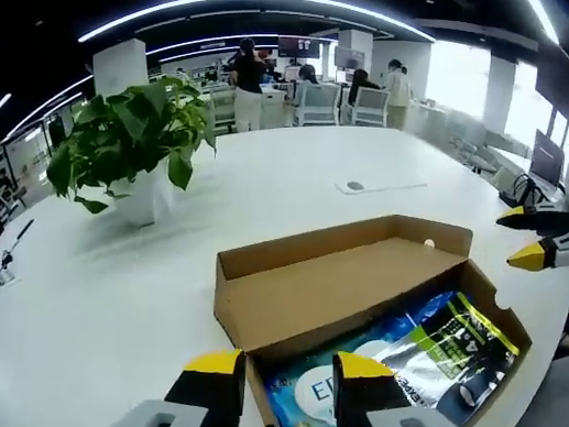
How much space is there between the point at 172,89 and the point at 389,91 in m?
2.97

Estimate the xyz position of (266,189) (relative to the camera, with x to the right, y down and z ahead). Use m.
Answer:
(-0.041, -0.055, 0.535)

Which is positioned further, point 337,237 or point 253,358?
point 337,237

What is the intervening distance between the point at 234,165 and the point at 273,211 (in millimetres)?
270

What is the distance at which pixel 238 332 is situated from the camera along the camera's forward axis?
178mm

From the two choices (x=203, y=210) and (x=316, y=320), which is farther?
(x=203, y=210)

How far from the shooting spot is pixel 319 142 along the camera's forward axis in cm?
83.2

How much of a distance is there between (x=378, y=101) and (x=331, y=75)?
3.860 ft

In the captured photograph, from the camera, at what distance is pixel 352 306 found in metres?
0.20

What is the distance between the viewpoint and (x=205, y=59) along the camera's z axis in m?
4.94

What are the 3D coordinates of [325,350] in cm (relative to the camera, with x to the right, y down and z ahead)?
(3.9, 13.2, 19.4)

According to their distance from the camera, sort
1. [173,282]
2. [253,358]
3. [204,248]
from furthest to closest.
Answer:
[204,248] → [173,282] → [253,358]

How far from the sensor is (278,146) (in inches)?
30.94

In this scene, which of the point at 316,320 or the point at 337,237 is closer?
the point at 316,320

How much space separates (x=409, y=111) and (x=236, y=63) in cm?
287.1

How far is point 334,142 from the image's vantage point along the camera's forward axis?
841 millimetres

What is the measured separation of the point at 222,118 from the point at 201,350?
9.784 feet

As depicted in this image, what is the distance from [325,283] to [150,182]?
358mm

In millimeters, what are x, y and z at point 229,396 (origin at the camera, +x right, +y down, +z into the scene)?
(-20, 62, 60)

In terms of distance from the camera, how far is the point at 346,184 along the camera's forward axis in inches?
22.03

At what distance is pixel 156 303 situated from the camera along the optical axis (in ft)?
0.92

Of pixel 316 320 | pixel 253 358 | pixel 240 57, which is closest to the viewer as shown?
pixel 253 358

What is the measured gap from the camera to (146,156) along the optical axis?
13.27 inches
